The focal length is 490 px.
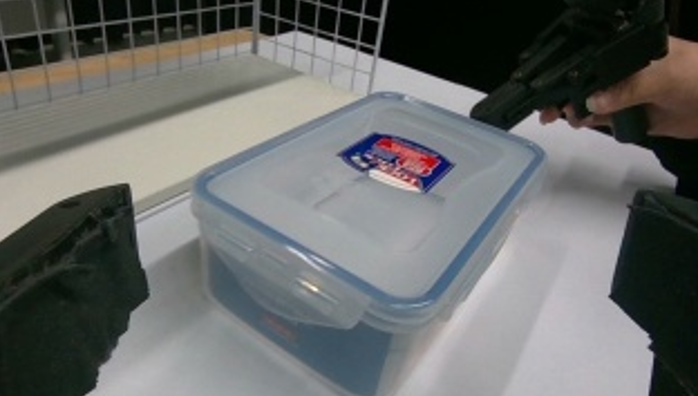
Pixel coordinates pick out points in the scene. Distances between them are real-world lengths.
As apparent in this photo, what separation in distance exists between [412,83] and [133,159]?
1.160 feet

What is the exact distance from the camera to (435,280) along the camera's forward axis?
0.611 feet

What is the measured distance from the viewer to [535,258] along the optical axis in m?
0.321

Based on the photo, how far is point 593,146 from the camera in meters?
0.493

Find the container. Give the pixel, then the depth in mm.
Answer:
(372, 233), 204 mm

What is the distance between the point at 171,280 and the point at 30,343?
201 mm

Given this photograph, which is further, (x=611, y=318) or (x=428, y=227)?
(x=611, y=318)

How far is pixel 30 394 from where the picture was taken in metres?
0.061

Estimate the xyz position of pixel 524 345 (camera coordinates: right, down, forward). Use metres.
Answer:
(0.090, 0.076, 0.253)

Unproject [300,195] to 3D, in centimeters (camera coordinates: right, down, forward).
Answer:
(-2.2, -0.1, 22.0)

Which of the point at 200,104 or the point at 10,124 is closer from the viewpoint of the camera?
the point at 10,124

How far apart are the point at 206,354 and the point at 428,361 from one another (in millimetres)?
104

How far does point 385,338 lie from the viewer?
183mm

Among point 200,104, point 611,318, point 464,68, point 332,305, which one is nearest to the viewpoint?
point 332,305

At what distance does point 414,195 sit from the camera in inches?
9.19

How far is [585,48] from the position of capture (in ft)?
1.055

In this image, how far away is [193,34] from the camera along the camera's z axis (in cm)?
56.7

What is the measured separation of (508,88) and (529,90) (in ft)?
0.043
